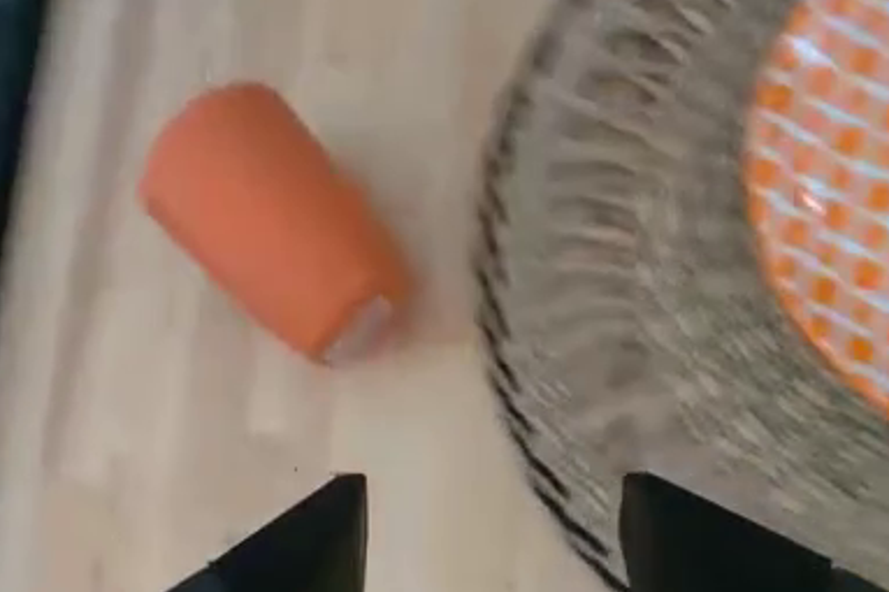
hand lined up w/ the cup near [270, 219] to within 4 centimetres? Return a boolean. -> false
